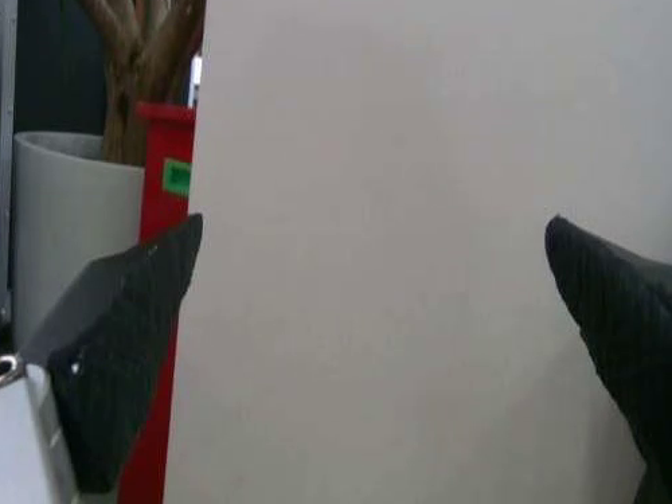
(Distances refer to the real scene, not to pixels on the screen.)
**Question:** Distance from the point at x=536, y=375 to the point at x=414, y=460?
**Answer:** 15.3 cm

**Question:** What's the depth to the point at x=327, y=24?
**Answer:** 48.7 cm

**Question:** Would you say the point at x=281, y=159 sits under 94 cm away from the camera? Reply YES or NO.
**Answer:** YES

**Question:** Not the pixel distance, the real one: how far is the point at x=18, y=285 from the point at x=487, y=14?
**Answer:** 89.4 cm

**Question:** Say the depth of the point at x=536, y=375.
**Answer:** 46.7 cm

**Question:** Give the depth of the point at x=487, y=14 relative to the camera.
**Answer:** 44.9 cm

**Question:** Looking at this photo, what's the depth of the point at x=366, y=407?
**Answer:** 51.3 cm

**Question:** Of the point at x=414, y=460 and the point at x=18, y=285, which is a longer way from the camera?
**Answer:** The point at x=18, y=285

